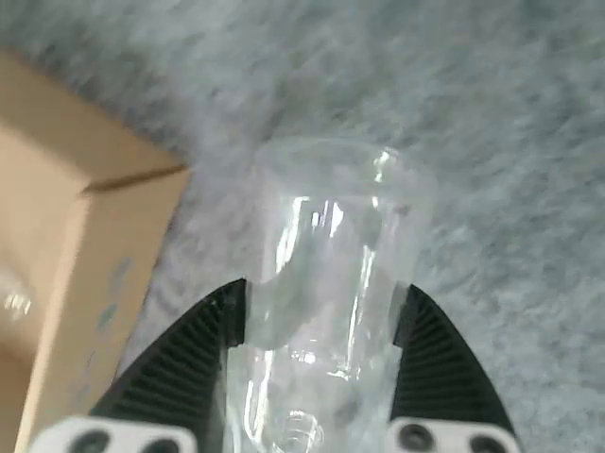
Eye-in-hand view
Judge whether the spot at pixel (x=90, y=202) lies more than 10 inches away from the camera.
[1] No
[2] Yes
1

Which of the spot at pixel (x=181, y=293) and the spot at pixel (x=366, y=75) is the camera farther from?
[1] the spot at pixel (x=366, y=75)
[2] the spot at pixel (x=181, y=293)
2

Quick one: depth of the spot at pixel (x=406, y=67)?
[1] 3 inches
[2] 9 inches
[3] 15 inches
[4] 6 inches
4

How far off is the spot at pixel (x=366, y=132) from whoever took this picture?
[1] 1 inch
[2] 3 inches
[3] 6 inches
3

